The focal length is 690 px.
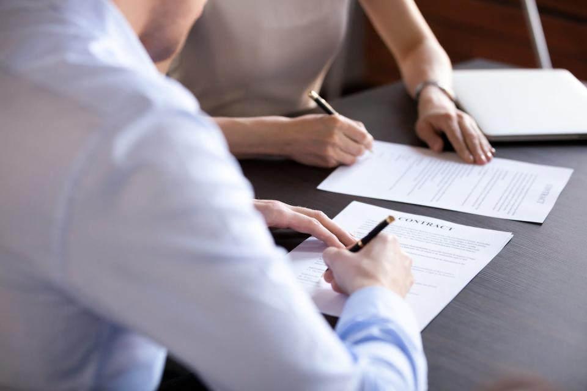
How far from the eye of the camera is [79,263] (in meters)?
0.58

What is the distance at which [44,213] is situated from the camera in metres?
0.58

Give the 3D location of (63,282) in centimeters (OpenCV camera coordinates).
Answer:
(-20, 8, 60)

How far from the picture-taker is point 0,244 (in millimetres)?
629

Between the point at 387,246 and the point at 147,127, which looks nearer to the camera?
the point at 147,127

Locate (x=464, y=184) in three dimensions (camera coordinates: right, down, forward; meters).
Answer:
(0.30, -0.02, 1.21)

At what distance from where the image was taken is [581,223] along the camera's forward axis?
1092 mm

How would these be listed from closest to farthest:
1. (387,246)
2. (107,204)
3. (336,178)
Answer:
(107,204) → (387,246) → (336,178)

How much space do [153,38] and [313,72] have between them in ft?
3.22

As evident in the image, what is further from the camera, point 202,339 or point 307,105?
point 307,105

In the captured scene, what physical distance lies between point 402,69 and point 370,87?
249 cm

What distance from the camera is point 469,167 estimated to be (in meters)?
1.29

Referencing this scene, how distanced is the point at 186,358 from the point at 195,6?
457 mm

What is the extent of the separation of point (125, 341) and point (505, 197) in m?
0.72

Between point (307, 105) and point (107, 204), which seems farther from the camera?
point (307, 105)

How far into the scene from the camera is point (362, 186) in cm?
121

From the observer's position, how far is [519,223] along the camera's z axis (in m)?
1.09

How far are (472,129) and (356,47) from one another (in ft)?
9.54

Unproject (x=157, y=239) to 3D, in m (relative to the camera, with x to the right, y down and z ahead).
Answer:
(-0.11, 0.04, 0.56)

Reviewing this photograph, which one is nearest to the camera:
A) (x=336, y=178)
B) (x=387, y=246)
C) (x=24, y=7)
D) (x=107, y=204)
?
(x=107, y=204)

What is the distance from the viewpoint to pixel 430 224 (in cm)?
108

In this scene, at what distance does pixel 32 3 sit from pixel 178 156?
24 centimetres

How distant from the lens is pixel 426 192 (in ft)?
3.89
